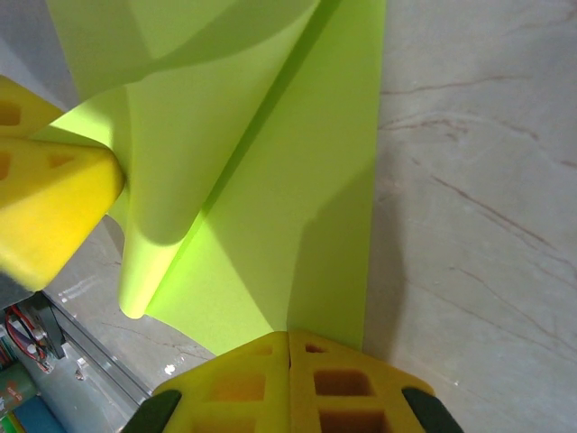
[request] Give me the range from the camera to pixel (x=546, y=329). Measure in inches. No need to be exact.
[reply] 2 in
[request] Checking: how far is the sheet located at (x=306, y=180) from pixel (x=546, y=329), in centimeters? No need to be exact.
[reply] 4 cm
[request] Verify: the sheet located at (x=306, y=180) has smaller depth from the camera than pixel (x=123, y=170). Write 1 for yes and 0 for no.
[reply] 1
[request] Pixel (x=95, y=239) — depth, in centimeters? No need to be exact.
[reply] 16 cm
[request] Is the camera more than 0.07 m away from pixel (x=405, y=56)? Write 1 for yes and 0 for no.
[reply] 0
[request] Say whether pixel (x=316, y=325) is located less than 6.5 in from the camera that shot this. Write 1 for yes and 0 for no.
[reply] 1
